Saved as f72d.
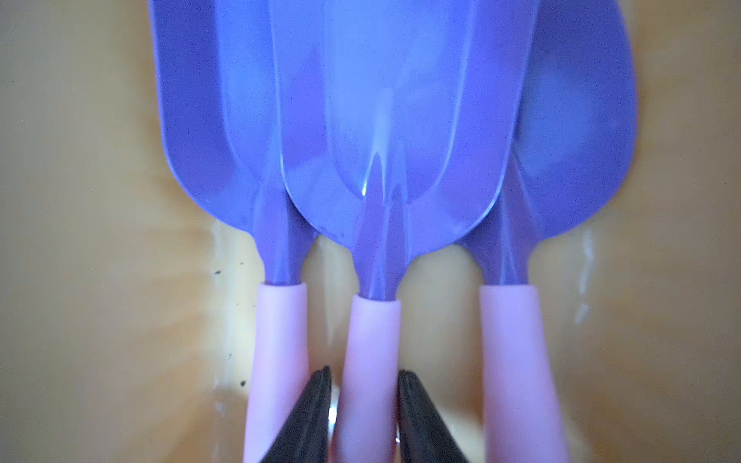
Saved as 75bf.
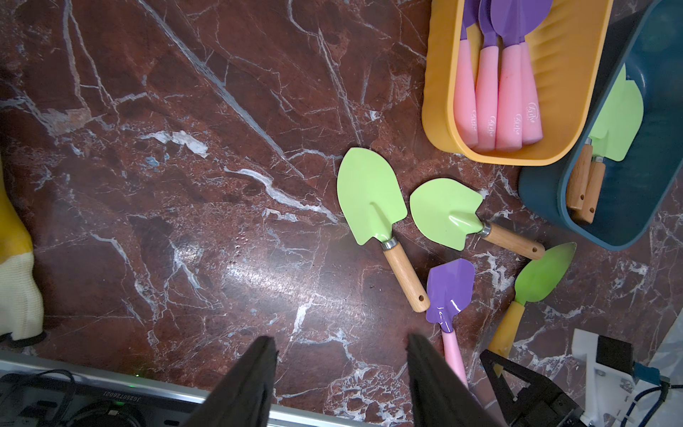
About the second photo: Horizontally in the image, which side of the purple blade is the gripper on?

left

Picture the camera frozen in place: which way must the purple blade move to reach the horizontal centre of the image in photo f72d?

right

